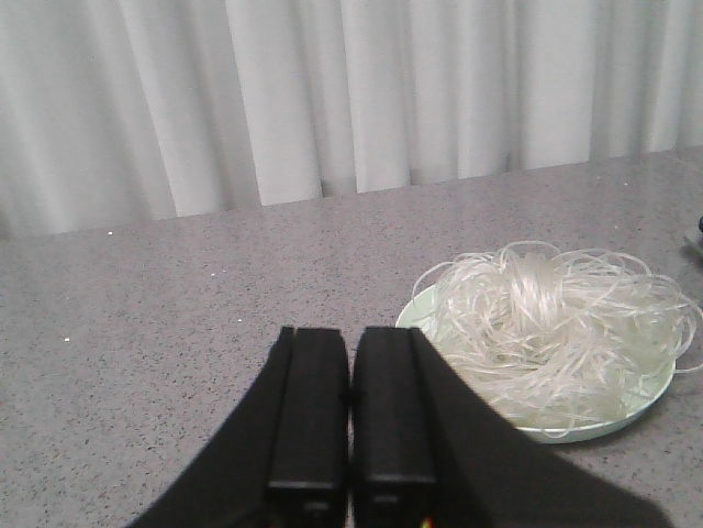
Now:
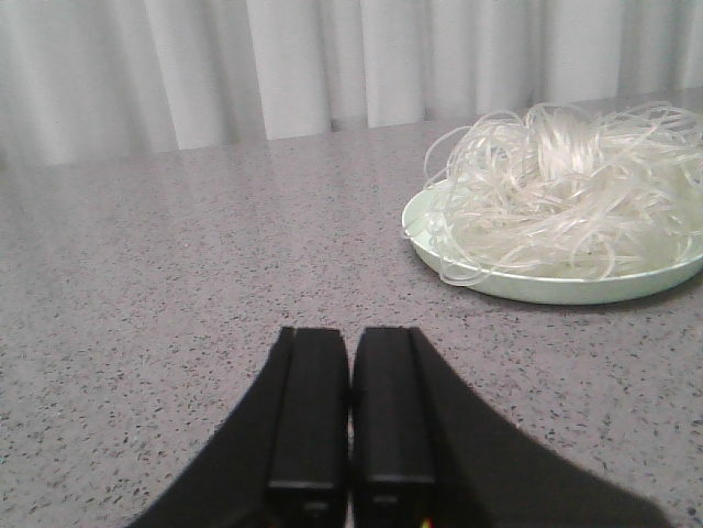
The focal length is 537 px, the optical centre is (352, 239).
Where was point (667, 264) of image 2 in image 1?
[619, 414]
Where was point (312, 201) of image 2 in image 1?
[309, 296]
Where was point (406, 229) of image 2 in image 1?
hidden
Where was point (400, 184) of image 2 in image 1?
[389, 275]
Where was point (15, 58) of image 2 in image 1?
[16, 134]
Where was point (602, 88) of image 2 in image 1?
[574, 153]
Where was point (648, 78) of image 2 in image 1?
[617, 140]
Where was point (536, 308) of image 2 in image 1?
hidden
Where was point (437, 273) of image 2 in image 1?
hidden
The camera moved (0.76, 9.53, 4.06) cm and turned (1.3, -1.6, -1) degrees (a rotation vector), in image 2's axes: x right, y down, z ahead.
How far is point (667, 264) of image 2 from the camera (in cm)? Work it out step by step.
In image 1: (619, 414)
Lens distortion: small
Without the rotation = (619, 414) rotated by (-1.3, 1.6, 1) degrees = (637, 435)
Shift in y = 435 − 264 = 171 px
Pixels from centre = 435 − 239 = 196 px
Depth = (focal length × move down − pixels from centre × move ahead) / shift = (537 × 9.53 − 196 × 4.06) / 171 = (5117.61 − 795.76) / 171 = 4321.85 / 171 = 25.3 cm
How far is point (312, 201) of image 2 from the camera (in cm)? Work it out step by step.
In image 1: (309, 296)
Lens distortion: small
Without the rotation = (309, 296) rotated by (-1.3, 1.6, 1) degrees = (323, 308)
Shift in y = 308 − 201 = 107 px
Pixels from centre = 308 − 239 = 69 px
Depth = (focal length × move down − pixels from centre × move ahead) / shift = (537 × 9.53 − 69 × 4.06) / 107 = (5117.61 − 280.14) / 107 = 4837.47 / 107 = 45.2 cm
